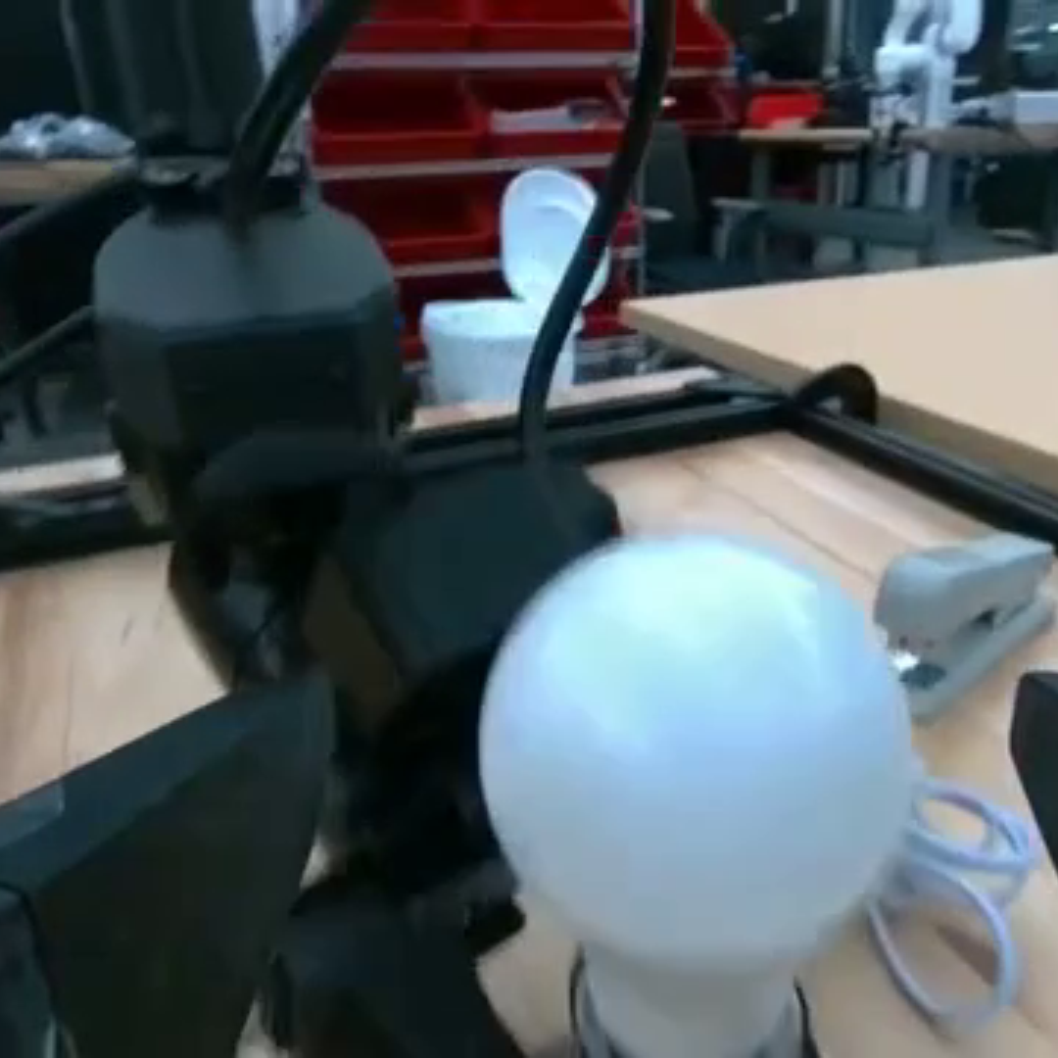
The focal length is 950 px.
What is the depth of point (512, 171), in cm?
298.3
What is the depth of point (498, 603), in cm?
16.8
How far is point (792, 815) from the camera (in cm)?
12.2
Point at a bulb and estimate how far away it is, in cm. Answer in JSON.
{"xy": [695, 765], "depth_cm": 12.1}
